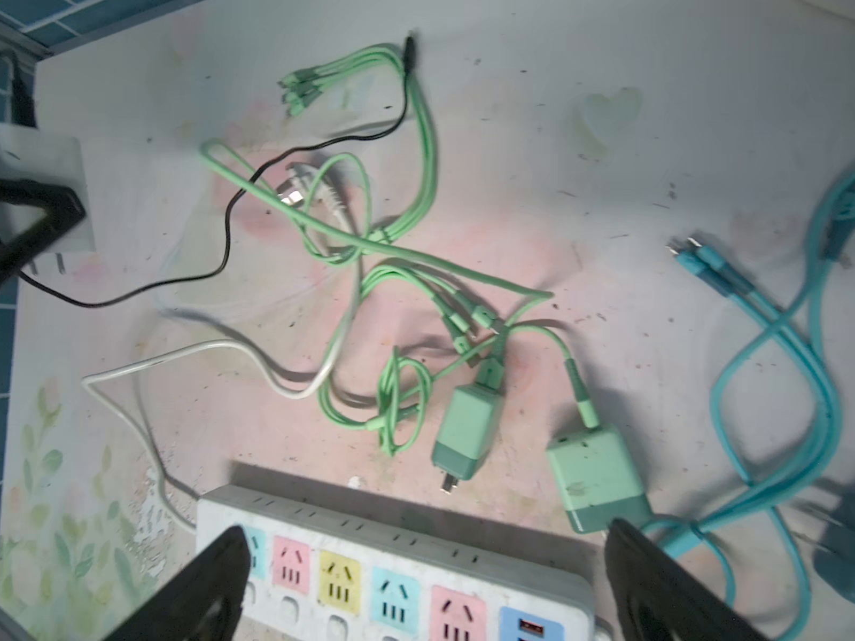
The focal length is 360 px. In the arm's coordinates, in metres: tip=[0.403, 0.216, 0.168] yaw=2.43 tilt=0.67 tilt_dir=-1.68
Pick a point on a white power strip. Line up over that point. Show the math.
White power strip: pixel (347, 577)
Spot straight below the gripper: (515, 434)
Error right in the image: about -0.109 m
Error up in the image: about -0.091 m
Image right, in the arm's axes = (cos(yaw), sin(yaw)) = (cos(2.43), sin(2.43)) = (-0.757, 0.653)
Image up, in the arm's axes = (-sin(yaw), cos(yaw)) = (-0.653, -0.757)
Move = error right * image right + error up * image up = -0.109 * (-0.757, 0.653) + (-0.091) * (-0.653, -0.757) = (0.142, -0.002) m
Target = tip + move = (0.403, 0.216) + (0.142, -0.002) = (0.545, 0.214) m
Distance to move = sqrt(0.142^2 + (-0.002)^2) = 0.142 m
Already lined up (within 0.02 m)? 0.142 >= 0.02, so no
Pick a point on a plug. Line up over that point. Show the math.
Plug: pixel (600, 486)
Spot straight below the gripper: (515, 434)
Error right in the image: about 0.047 m
Error up in the image: about -0.018 m
Image right, in the arm's axes = (cos(yaw), sin(yaw)) = (cos(2.43), sin(2.43)) = (-0.757, 0.653)
Image up, in the arm's axes = (-sin(yaw), cos(yaw)) = (-0.653, -0.757)
Move = error right * image right + error up * image up = 0.047 * (-0.757, 0.653) + (-0.018) * (-0.653, -0.757) = (-0.024, 0.044) m
Target = tip + move = (0.403, 0.216) + (-0.024, 0.044) = (0.379, 0.260) m
Distance to move = sqrt((-0.024)^2 + 0.044^2) = 0.050 m
Already lined up (within 0.02 m)? 0.050 >= 0.02, so no
